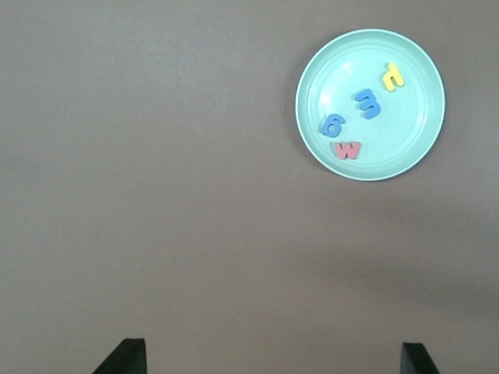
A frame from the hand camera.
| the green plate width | 20.2 centimetres |
